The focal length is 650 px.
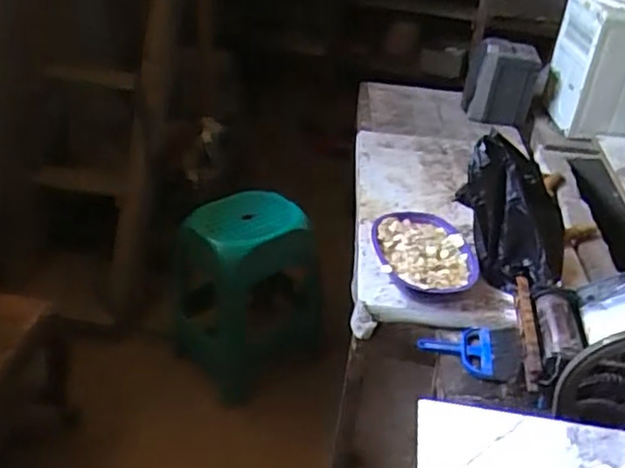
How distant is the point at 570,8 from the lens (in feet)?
7.61

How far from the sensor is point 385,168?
83.60 inches

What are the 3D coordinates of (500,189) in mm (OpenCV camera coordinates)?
(433, -104, 1494)

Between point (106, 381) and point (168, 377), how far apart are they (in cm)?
17.6

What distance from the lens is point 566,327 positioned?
103.6 centimetres

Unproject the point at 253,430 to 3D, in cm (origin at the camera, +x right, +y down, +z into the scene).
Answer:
(-17.1, 57.4, 189.6)

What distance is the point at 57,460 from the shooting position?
178.1 centimetres

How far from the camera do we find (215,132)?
9.349ft

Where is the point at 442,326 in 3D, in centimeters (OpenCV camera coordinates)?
(28.8, 20.6, 143.7)

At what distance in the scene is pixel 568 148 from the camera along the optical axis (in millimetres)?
2206

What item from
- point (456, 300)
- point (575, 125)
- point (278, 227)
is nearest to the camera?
point (456, 300)

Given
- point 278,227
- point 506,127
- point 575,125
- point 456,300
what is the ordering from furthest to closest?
point 506,127 > point 575,125 > point 278,227 > point 456,300

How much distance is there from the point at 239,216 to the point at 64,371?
64.7 cm

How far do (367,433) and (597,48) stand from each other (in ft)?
4.66

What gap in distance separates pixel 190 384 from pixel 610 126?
5.386ft

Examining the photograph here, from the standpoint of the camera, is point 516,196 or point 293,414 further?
point 293,414

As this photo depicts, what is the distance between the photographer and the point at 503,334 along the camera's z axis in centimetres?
129.7

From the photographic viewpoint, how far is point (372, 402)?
1.93 meters

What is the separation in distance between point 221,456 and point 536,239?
104.8 cm

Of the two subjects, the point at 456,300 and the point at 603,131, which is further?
the point at 603,131

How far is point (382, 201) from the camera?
6.144 ft

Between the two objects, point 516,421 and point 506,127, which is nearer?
point 516,421

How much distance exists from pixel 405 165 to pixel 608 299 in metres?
1.10
